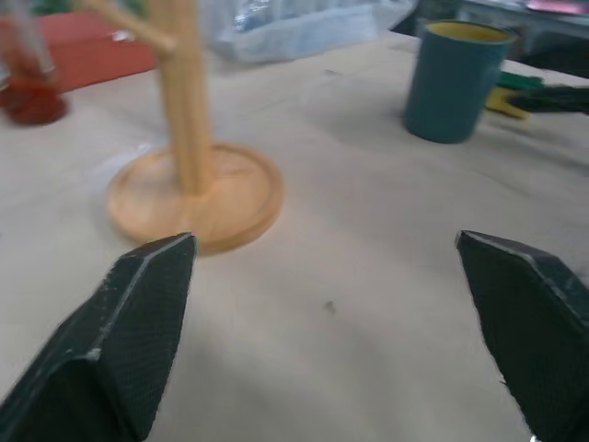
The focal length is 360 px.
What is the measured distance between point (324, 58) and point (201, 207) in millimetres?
396

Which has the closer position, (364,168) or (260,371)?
(260,371)

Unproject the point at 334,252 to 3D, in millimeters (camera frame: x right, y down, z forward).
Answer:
(25, 19, 233)

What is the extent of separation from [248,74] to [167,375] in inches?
17.98

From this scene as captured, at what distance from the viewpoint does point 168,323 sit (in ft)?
0.265

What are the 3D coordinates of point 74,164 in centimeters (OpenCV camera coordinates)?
(-17.9, -4.8, 29.1)

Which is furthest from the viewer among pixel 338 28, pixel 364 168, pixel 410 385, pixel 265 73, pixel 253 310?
pixel 338 28

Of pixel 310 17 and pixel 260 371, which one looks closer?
pixel 260 371

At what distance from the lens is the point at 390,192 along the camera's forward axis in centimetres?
28.6

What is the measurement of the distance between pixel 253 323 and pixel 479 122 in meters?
0.341

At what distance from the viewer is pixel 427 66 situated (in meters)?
0.325

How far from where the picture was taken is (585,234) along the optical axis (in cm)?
25.8

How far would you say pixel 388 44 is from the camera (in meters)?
0.618

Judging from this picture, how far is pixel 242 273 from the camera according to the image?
0.710 feet

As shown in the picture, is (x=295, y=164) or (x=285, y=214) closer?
(x=285, y=214)

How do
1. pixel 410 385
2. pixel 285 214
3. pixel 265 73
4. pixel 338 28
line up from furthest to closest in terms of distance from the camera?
1. pixel 338 28
2. pixel 265 73
3. pixel 285 214
4. pixel 410 385

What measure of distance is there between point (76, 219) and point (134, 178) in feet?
0.161

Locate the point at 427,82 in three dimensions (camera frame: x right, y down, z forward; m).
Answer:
(0.122, -0.130, 0.331)

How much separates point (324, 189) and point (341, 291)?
0.103 meters

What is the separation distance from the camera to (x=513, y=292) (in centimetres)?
7.4

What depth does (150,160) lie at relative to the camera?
27.7 centimetres

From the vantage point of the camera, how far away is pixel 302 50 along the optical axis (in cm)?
53.6

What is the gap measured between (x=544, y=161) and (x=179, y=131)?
1.064ft
